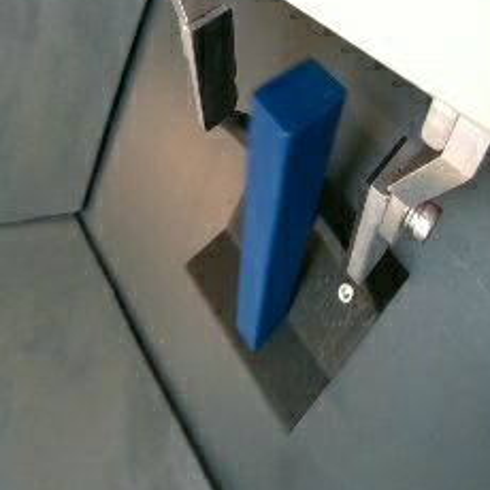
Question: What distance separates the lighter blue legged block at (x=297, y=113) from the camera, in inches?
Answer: 4.5 inches, roughly.

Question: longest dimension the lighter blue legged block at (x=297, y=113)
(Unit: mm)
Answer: I make the lighter blue legged block at (x=297, y=113) about 146 millimeters.

